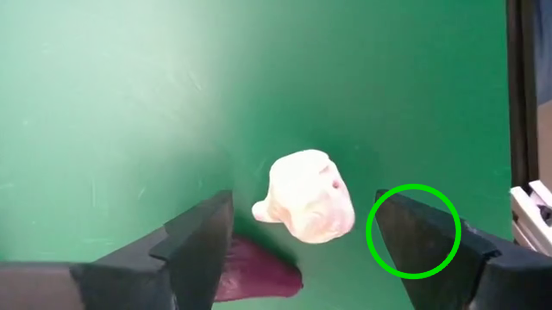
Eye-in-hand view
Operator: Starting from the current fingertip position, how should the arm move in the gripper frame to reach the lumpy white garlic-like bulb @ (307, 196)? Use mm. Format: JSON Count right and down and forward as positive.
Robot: {"right_mm": 0, "down_mm": -9, "forward_mm": -8}
